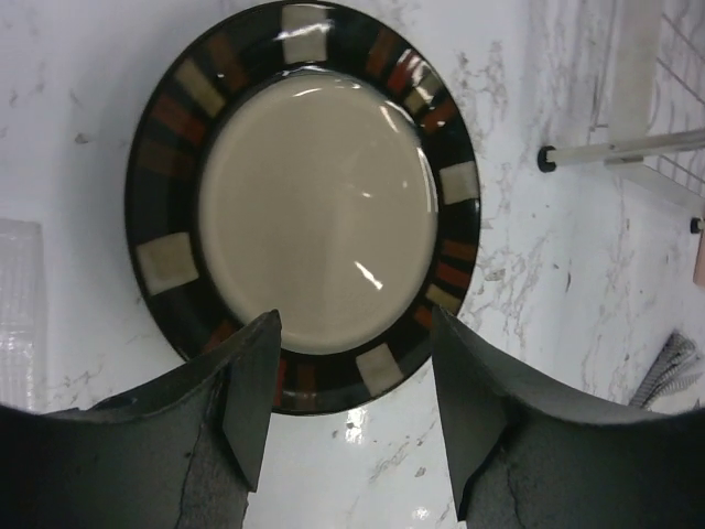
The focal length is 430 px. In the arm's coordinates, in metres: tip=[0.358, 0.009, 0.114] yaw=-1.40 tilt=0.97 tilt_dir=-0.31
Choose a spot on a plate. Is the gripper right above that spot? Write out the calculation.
Plate: at (302, 184)
Spot straight below the gripper: (255, 292)
Gap right in the picture ~ 0.028 m
Gap up in the picture ~ 0.058 m
Picture right, in the arm's axes = (cos(yaw), sin(yaw)) = (cos(-1.40), sin(-1.40)) = (0.170, -0.985)
Picture up, in the arm's axes = (-sin(yaw), cos(yaw)) = (0.985, 0.170)
Move = gap right * picture right + gap up * picture up = 0.028 * (0.170, -0.985) + 0.058 * (0.985, 0.170) = (0.062, -0.018) m
Target = tip + move = (0.358, 0.009) + (0.062, -0.018) = (0.420, -0.009) m
Length of the move = sqrt(0.062**2 + (-0.018)**2) = 0.065 m
Lined up (within 0.02 m)? 0.065 >= 0.02, so no
